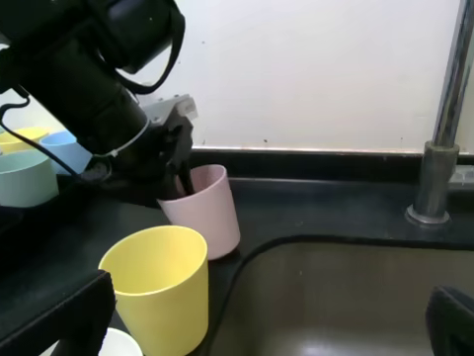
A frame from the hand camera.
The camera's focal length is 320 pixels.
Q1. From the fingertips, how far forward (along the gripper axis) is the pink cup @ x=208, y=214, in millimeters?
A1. 184 millimeters ahead.

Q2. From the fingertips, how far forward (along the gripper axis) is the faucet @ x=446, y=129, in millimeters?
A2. 267 millimeters ahead.

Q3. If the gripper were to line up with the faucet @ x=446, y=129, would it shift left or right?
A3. Right for the faucet @ x=446, y=129.

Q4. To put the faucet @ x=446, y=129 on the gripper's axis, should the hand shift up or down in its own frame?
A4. In the tool frame, pointing straight at the faucet @ x=446, y=129 requires the gripper to move down.

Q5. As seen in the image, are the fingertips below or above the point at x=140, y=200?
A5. In the image, the fingertips are below the point at x=140, y=200.

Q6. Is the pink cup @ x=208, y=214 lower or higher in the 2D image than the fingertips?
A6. The pink cup @ x=208, y=214 is higher in the 2D image.

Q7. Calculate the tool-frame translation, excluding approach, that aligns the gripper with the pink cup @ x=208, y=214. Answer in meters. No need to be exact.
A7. You'd move 0.06 meters to the left and 0.10 meters down.

